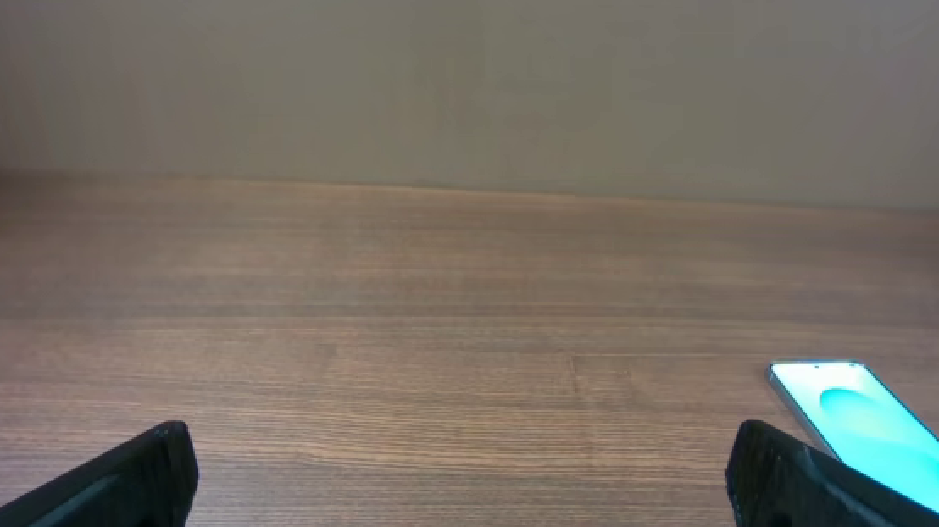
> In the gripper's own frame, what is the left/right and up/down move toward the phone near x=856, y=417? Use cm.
You'd move 23.9 cm to the right and 16.4 cm down.
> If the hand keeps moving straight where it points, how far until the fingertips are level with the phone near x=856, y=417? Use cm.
The phone near x=856, y=417: 18.6 cm.
